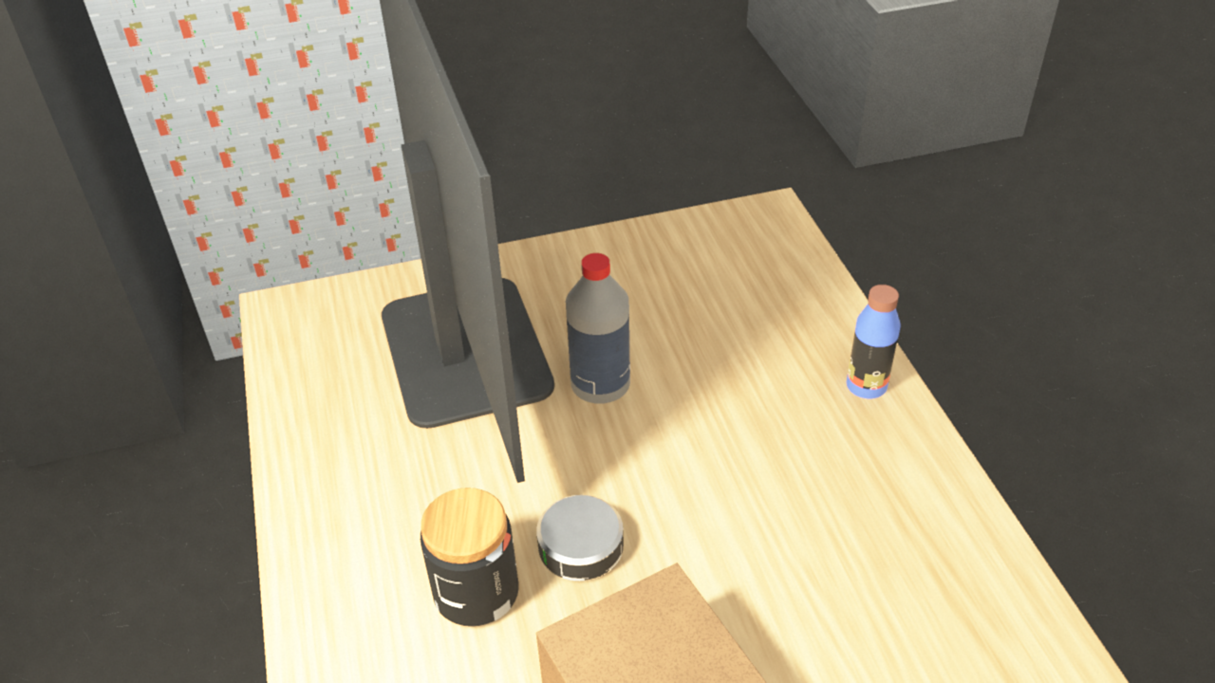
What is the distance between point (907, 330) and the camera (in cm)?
226.1

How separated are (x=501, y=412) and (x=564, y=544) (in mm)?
144

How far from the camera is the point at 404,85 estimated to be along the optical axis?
4.176 ft

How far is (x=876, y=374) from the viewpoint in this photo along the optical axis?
125.4 cm

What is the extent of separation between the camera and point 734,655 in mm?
951

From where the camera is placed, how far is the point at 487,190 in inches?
33.68

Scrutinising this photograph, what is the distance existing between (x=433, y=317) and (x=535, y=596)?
362mm

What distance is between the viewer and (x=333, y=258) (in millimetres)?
2156

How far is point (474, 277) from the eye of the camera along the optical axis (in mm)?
1039

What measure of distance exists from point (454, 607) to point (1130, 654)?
1177mm

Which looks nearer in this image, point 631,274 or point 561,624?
point 561,624

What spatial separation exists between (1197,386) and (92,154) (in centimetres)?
199.0

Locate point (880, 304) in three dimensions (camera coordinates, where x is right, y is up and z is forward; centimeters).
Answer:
(28.5, 3.9, 119.5)

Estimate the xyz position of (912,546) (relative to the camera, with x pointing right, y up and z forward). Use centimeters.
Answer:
(30.3, -20.4, 113.4)

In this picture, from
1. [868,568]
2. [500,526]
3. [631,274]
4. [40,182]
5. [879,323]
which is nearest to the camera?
[500,526]

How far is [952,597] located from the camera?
3.579 ft

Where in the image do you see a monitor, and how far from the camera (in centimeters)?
(454, 261), 118.8 centimeters

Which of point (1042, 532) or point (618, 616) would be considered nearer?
point (618, 616)
